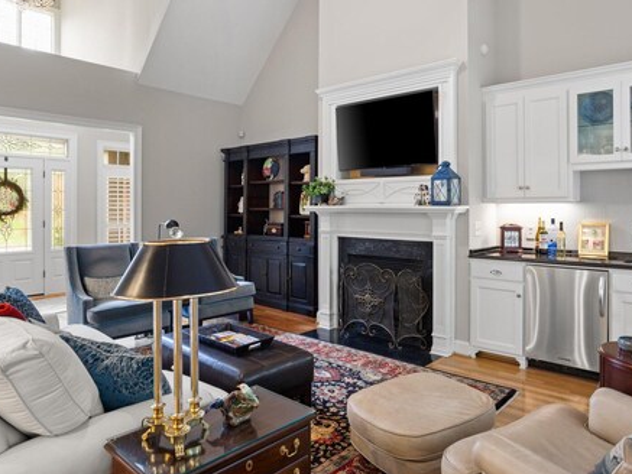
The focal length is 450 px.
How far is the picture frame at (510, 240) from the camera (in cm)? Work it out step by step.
Opposite edges: (510, 224), (510, 253)
Physical size ≈ 28.2 cm
Size in the image = 253 - 224 = 29 px
Depth = focal length * physical size / size in the image = 450 * 28.2 / 29 = 437.6 cm
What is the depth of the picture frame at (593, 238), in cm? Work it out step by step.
Opposite edges: (593, 221), (593, 258)
Physical size ≈ 33.1 cm
Size in the image = 258 - 221 = 37 px
Depth = focal length * physical size / size in the image = 450 * 33.1 / 37 = 402.6 cm
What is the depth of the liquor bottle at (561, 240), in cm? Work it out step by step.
Opposite edges: (561, 221), (561, 255)
Physical size ≈ 32.0 cm
Size in the image = 255 - 221 = 34 px
Depth = focal length * physical size / size in the image = 450 * 32.0 / 34 = 423.5 cm
